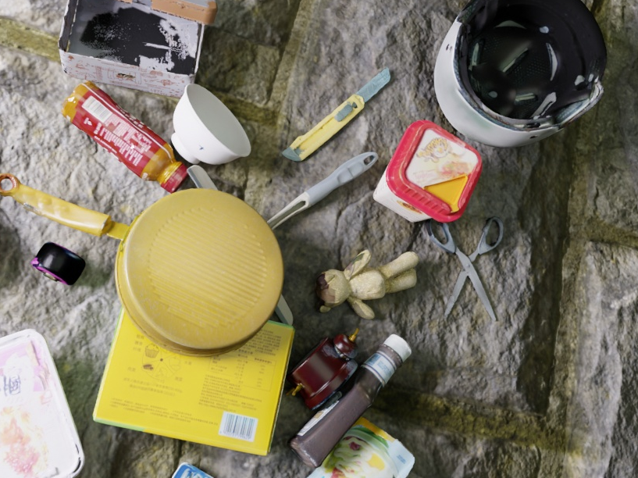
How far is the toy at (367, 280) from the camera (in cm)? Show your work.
Endpoints: (316, 282), (416, 282)
True span ≈ 13.4 cm
Span in pixels = 416 − 316 = 100 px
Focal length ≈ 720 px
Distance = focal length × true span ÷ span in pixels = 720 × 13.4 ÷ 100 = 96.5 cm
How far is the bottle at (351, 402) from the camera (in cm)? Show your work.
Endpoints: (408, 343), (300, 458)
True span ≈ 19.8 cm
Span in pixels = √((408 − 300)² + (458 − 343)²) = 158 px
Distance = focal length × true span ÷ span in pixels = 720 × 19.8 ÷ 158 = 90.2 cm
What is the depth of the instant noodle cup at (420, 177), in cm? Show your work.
Endpoints: (453, 135), (409, 221)
True span ≈ 13.2 cm
Span in pixels = √((453 − 409)² + (221 − 135)²) = 97 px
Distance = focal length × true span ÷ span in pixels = 720 × 13.2 ÷ 97 = 98.0 cm
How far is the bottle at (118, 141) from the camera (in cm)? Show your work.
Endpoints: (71, 93), (182, 182)
True span ≈ 18.1 cm
Span in pixels = √((182 − 71)² + (182 − 93)²) = 142 px
Distance = focal length × true span ÷ span in pixels = 720 × 18.1 ÷ 142 = 91.8 cm
